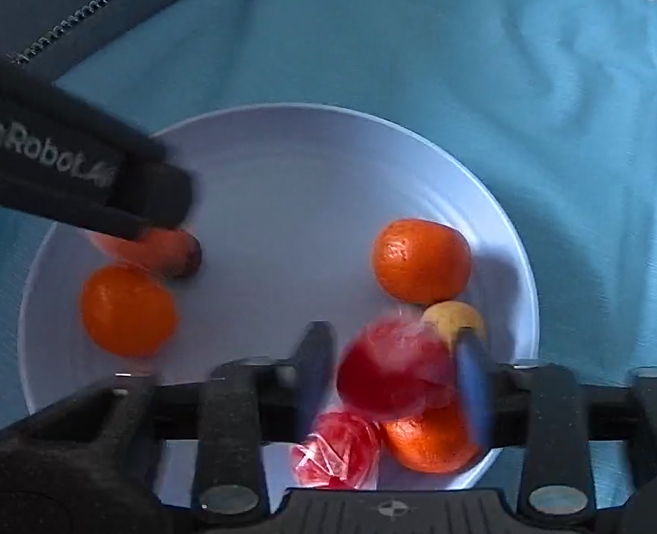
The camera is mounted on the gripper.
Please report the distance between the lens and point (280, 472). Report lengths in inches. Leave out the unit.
6.9
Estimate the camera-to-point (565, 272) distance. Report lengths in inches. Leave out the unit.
8.9
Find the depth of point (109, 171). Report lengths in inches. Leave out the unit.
3.9
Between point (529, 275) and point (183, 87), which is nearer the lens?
point (529, 275)
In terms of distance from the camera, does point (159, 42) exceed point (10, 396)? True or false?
true
